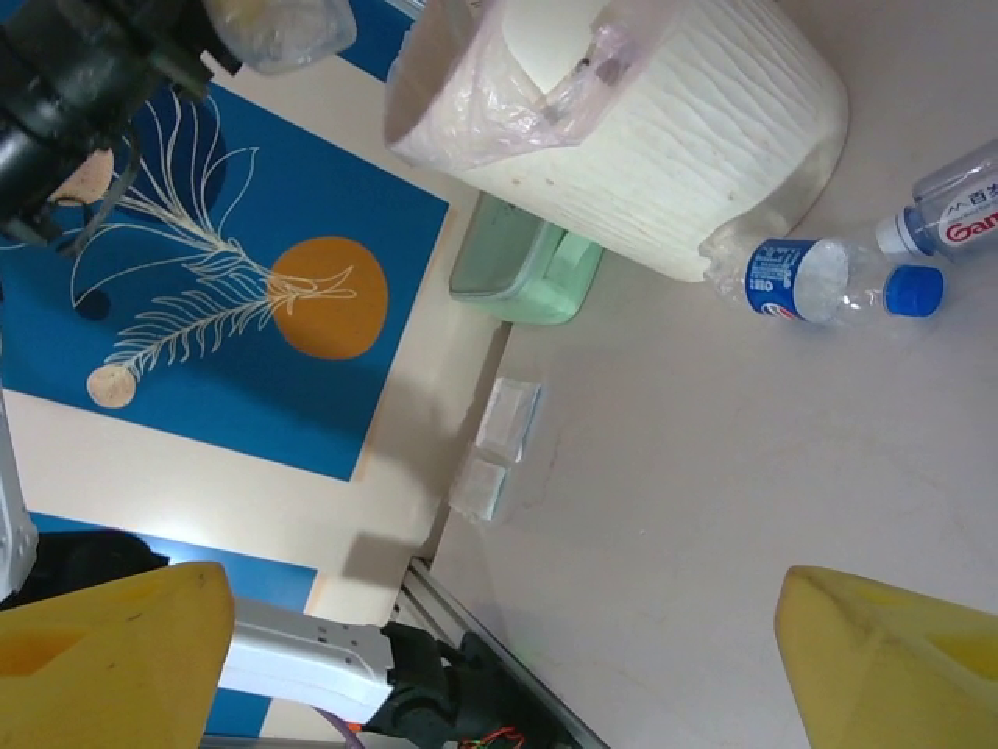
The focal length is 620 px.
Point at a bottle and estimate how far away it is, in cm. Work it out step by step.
Pixel: (951, 219)
Endpoints: (929, 175), (970, 250)
Apparent size = sqrt((970 - 929)**2 + (250 - 175)**2) = 85 px
Physical size ~ 4.9 cm
Distance = focal length * physical size / apparent size = 620 * 4.9 / 85 = 35.7 cm
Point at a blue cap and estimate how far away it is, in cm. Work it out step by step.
Pixel: (913, 289)
Endpoints: (914, 266), (914, 317)
Apparent size = 317 - 266 = 51 px
Physical size ~ 3.0 cm
Distance = focal length * physical size / apparent size = 620 * 3.0 / 51 = 36.5 cm
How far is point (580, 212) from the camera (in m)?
0.479
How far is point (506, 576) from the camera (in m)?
0.671
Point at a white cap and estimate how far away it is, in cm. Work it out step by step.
Pixel: (895, 241)
Endpoints: (887, 219), (906, 259)
Apparent size = sqrt((906 - 887)**2 + (259 - 219)**2) = 44 px
Physical size ~ 2.7 cm
Distance = focal length * physical size / apparent size = 620 * 2.7 / 44 = 38.0 cm
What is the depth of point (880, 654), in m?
0.070
